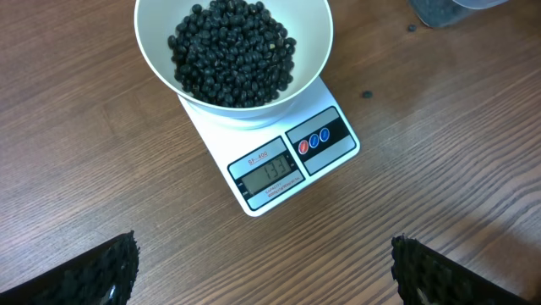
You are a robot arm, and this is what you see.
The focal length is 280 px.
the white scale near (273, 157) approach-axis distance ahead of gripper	7.6 in
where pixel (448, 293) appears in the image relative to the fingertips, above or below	below
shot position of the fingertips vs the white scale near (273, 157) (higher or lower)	lower
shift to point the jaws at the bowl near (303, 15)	1.3 in to the right; 3.0 in up
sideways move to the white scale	0.1 in to the right
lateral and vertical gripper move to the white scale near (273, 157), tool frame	0.1 in to the right; 2.4 in down
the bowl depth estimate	10.9 in
